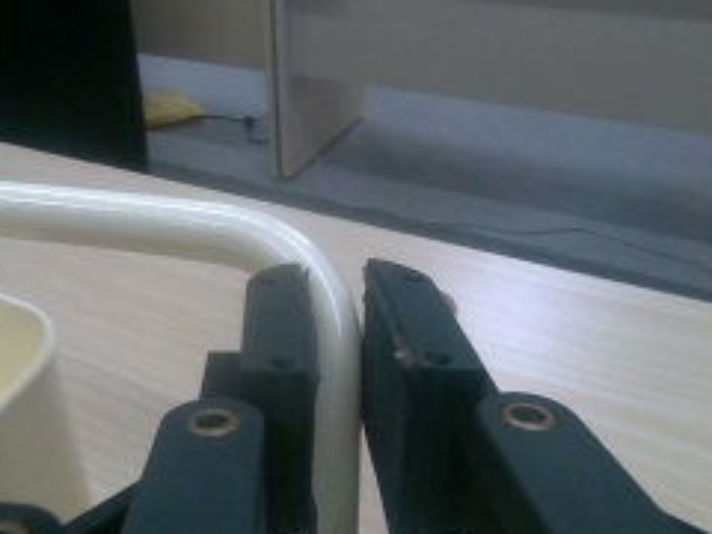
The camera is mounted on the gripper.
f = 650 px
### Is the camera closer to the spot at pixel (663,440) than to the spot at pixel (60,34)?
yes

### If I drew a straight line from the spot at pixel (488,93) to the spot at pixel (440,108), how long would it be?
approx. 2.8 ft

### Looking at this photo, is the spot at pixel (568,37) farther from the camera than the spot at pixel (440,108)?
no

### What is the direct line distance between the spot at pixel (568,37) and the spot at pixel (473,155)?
approx. 2.2 ft

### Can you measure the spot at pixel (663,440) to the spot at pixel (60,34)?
approx. 4.8 ft

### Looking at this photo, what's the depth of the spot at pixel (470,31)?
approx. 5.1 ft

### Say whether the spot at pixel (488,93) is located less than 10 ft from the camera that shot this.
yes

